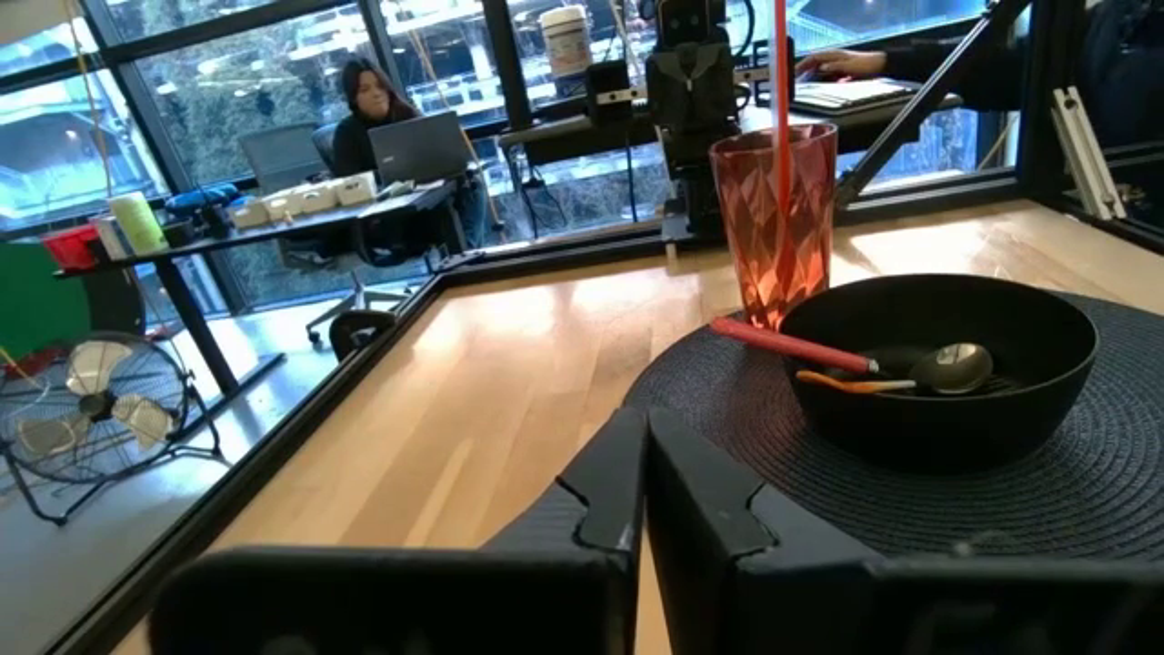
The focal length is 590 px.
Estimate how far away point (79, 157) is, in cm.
352.4
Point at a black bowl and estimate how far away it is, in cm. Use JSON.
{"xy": [892, 319], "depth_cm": 41.7}
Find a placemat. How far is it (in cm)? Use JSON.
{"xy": [1068, 503], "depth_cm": 27.6}
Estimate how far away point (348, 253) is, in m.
2.711
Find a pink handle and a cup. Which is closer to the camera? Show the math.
Pink handle: pixel (757, 337), depth ~ 34.8 cm
Cup: pixel (782, 242), depth ~ 43.3 cm
Comparison: 34.8 < 43.3
Answer: pink handle
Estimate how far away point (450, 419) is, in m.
0.483
